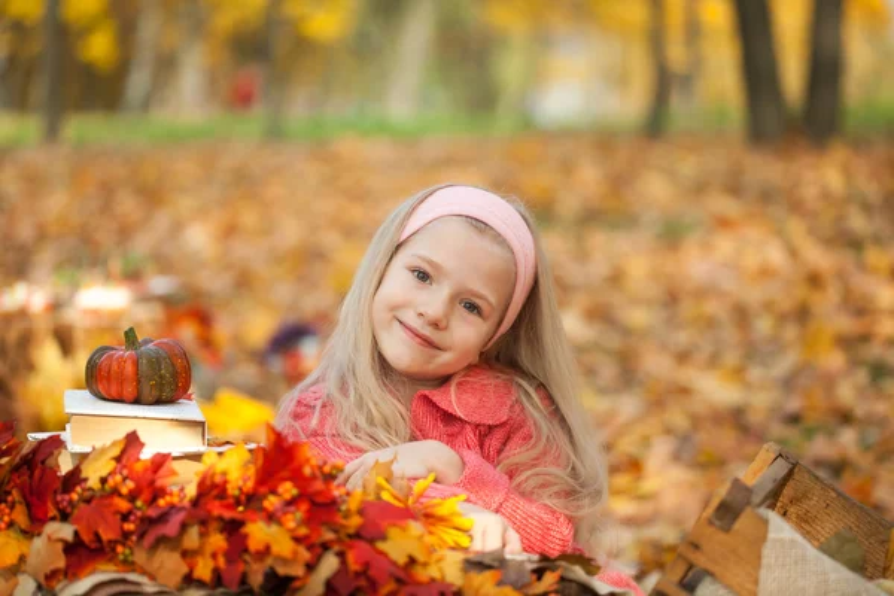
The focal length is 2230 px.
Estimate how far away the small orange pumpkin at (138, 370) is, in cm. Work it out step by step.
Opposite edges: (85, 366), (191, 365)
Physical size ≈ 9.0 cm
Apparent size = √((191 - 85)² + (366 - 365)²) = 106 px
Depth = focal length · physical size / apparent size = 2230 · 9.0 / 106 = 189.3 cm
